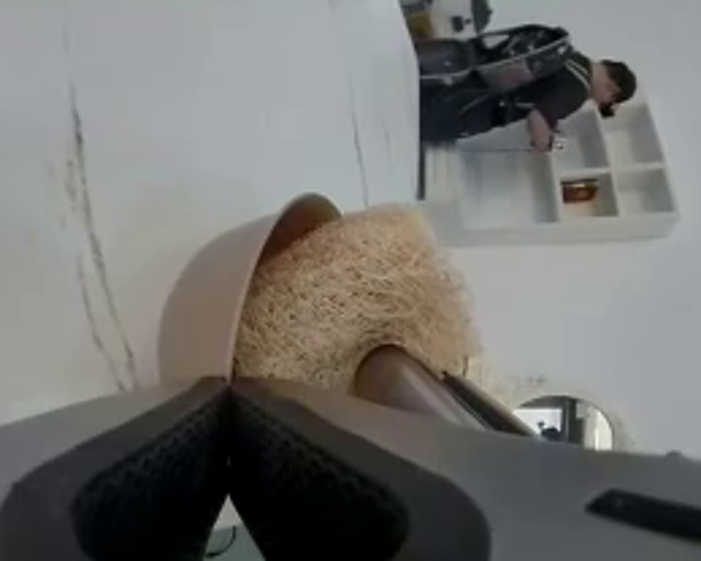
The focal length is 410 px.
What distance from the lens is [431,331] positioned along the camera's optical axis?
0.159 meters

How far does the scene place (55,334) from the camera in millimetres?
100

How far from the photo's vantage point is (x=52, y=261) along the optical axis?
0.096 meters

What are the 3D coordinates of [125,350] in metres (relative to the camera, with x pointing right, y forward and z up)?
(-0.074, 0.127, -0.027)

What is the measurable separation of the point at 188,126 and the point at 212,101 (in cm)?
2.3

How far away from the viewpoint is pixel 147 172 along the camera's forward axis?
0.423 ft

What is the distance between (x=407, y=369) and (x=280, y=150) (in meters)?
0.142

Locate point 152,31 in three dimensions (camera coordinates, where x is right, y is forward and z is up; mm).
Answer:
(-71, 123, 94)

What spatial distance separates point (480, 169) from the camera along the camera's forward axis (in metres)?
2.515

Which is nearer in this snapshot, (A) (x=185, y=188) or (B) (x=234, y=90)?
(A) (x=185, y=188)

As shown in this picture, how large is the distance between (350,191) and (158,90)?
233 millimetres

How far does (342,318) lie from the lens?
0.145 metres

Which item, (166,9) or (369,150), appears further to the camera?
(369,150)

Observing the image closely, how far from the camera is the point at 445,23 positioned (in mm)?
2545

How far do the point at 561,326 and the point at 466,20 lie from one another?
2007 mm

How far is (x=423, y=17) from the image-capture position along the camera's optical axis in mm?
2243

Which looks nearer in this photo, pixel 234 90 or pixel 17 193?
pixel 17 193
